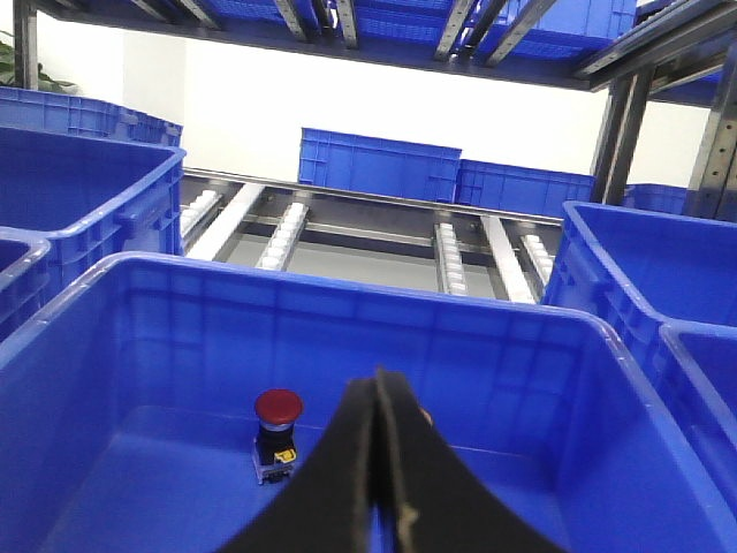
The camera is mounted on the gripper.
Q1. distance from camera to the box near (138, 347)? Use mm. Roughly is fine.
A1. It's 518 millimetres away.

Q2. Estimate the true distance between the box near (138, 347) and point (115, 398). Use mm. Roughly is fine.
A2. It's about 48 millimetres.

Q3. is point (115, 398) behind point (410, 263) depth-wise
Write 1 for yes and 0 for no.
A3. 0

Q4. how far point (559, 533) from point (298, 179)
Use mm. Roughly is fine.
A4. 1192 millimetres or so.

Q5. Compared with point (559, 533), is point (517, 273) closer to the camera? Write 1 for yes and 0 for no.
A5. 0

